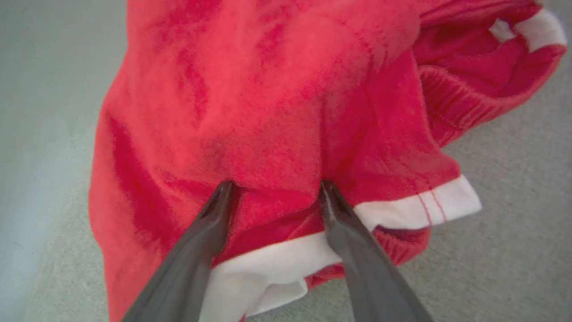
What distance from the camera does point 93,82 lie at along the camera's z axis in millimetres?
518

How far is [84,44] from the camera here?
52.7 centimetres

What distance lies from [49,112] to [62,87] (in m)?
0.069

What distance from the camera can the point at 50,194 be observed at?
483 mm

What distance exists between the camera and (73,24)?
0.531 metres

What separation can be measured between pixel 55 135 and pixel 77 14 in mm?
330

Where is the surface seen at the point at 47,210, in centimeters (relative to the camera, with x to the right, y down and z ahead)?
(-55.1, 9.0, 47.8)

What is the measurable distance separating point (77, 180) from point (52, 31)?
0.411 m

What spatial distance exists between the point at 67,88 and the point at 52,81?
0.047 m

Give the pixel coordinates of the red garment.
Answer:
(268, 89)

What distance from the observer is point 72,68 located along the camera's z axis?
518mm

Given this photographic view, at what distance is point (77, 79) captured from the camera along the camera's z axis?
51.6 centimetres

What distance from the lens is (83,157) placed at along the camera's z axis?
19.52 inches

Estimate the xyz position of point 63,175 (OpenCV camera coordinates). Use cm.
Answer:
(-51.9, 0.8, 48.9)

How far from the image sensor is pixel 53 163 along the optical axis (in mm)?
491
